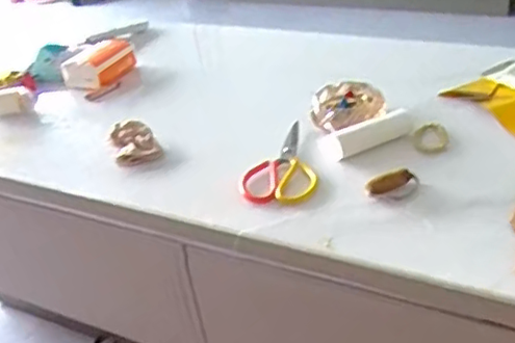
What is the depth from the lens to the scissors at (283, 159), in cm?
95.0
